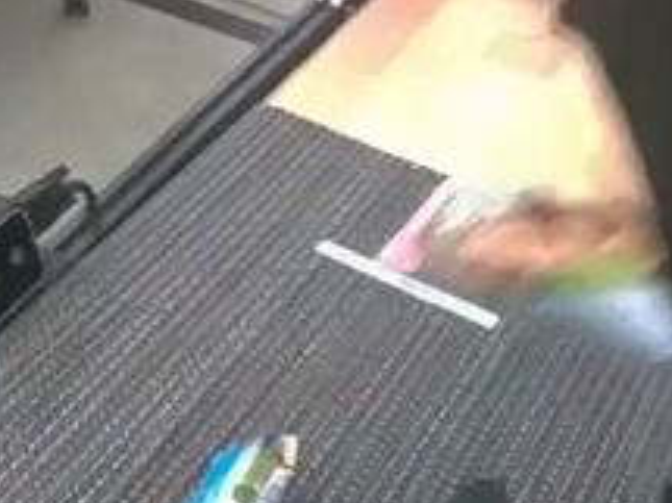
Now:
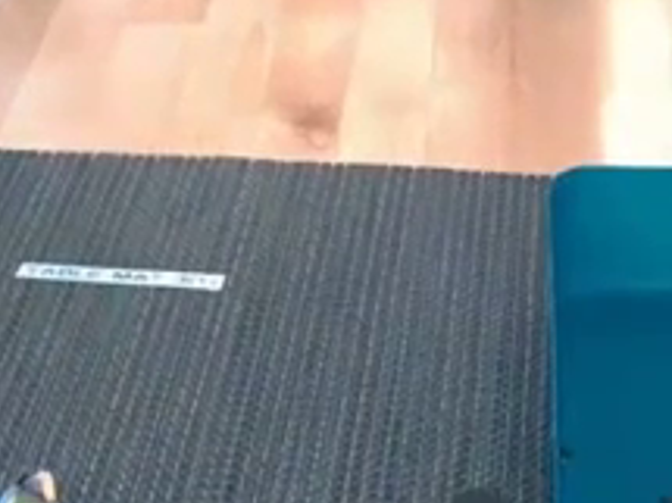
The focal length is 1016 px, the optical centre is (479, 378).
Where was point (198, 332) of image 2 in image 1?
[458, 359]
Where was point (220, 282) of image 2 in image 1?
[493, 322]
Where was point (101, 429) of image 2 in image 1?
[345, 416]
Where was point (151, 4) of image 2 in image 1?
[509, 49]
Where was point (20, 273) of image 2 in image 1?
[319, 248]
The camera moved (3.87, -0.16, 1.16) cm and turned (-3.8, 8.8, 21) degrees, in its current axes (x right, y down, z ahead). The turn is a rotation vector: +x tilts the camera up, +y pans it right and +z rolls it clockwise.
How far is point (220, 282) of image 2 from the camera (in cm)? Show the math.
Same point in image 1: (493, 322)
Lens distortion: small
With the camera's turn undone = (493, 322) rotated by (3.8, -8.8, -21) degrees = (305, 282)
Disparity in x = 305 - 220 = 85 px
Pixels from centre = 305 - 479 = -174 px
Depth = (focal length × move right - pixels from centre × move ahead) / disparity = (1016 × 3.87 - (-174) × 1.16) / 85 = (3931.92 - (-201.84)) / 85 = 4133.76 / 85 = 48.6 cm
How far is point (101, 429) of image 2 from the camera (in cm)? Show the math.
Same point in image 1: (345, 416)
Lens distortion: small
With the camera's turn undone = (345, 416) rotated by (3.8, -8.8, -21) degrees = (197, 426)
Disparity in x = 197 - 101 = 96 px
Pixels from centre = 197 - 479 = -282 px
Depth = (focal length × move right - pixels from centre × move ahead) / disparity = (1016 × 3.87 - (-282) × 1.16) / 96 = (3931.92 - (-327.12)) / 96 = 4259.04 / 96 = 44.4 cm
